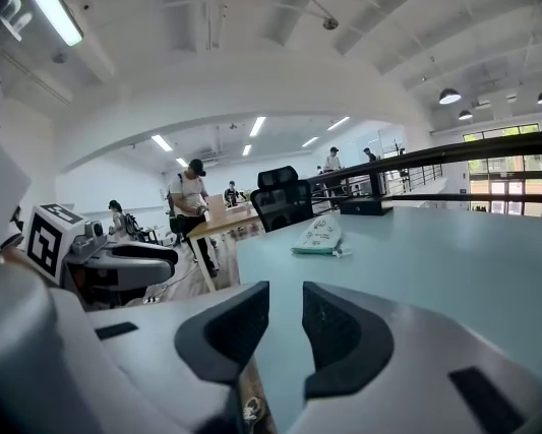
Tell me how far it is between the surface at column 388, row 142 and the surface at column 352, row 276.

About 5.78 metres

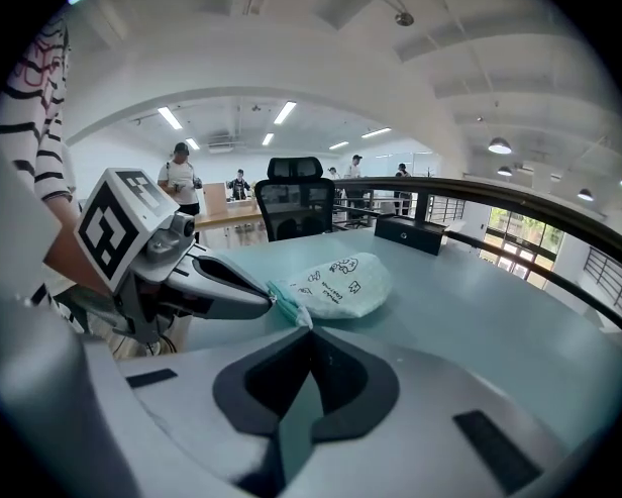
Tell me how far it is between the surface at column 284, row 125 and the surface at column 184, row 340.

About 5.46 metres

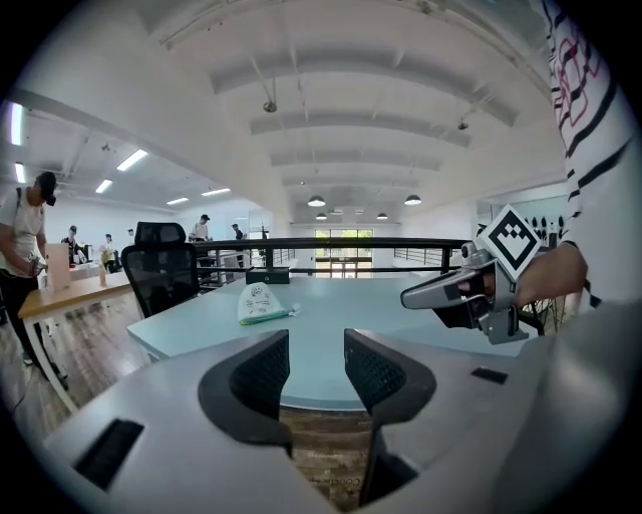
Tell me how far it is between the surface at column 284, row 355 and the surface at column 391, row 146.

About 5.24 metres

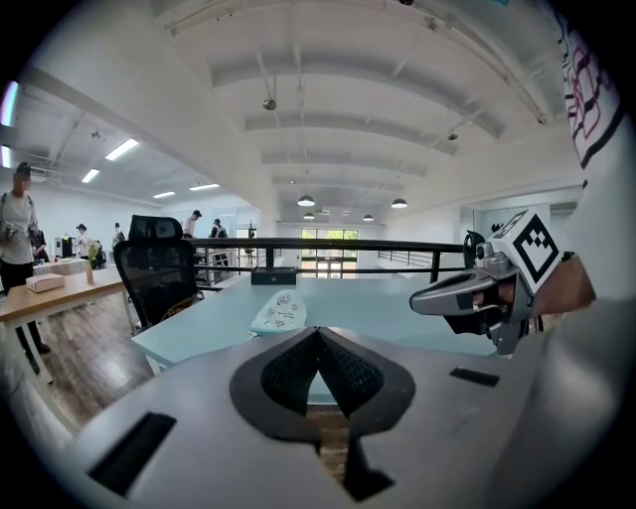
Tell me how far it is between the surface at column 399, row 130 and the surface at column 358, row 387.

About 4.87 metres

